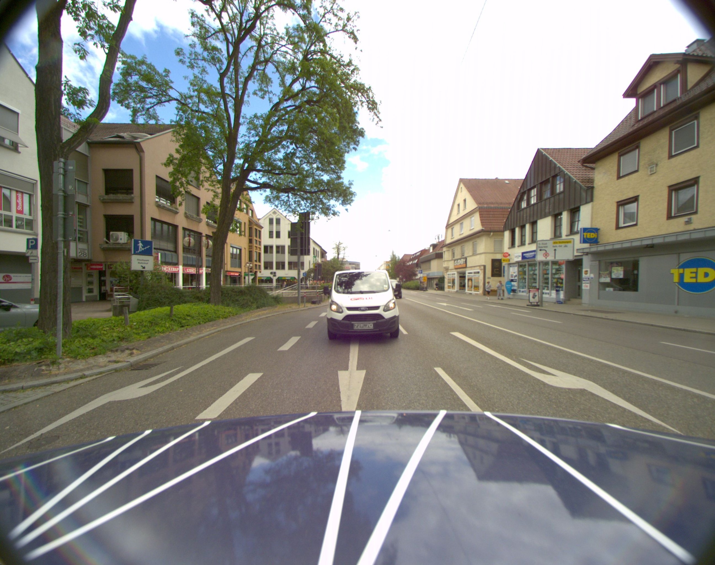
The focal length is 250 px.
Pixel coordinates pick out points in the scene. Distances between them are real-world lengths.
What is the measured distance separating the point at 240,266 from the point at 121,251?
1485cm

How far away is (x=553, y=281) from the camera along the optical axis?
1799 centimetres

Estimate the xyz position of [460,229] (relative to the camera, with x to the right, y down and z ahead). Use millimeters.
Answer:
(13869, -7600, 34193)

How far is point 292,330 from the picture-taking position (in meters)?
9.09

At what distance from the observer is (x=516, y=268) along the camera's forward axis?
22.2 m

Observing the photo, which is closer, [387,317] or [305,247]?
[387,317]

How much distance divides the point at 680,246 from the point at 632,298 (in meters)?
3.01

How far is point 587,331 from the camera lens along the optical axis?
838 centimetres

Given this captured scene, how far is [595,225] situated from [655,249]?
11.8ft

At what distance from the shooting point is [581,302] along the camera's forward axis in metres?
15.9

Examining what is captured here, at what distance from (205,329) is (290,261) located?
165 ft

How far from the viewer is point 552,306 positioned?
16.3m

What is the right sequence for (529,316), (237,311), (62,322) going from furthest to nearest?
(237,311)
(529,316)
(62,322)

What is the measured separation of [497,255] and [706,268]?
58.1 ft

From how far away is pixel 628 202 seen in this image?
13.0 metres

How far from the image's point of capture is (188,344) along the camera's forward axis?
6.91 m

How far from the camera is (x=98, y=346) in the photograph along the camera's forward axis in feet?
19.3

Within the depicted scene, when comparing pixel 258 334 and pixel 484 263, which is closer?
pixel 258 334

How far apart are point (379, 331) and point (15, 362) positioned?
6.99 metres

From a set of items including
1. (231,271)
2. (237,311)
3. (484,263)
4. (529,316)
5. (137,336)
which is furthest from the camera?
(231,271)

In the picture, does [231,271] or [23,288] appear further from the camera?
[231,271]

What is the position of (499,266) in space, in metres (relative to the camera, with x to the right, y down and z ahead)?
(15.41, -2.05, 27.47)

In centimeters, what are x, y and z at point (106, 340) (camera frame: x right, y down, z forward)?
(-612, 135, 608)
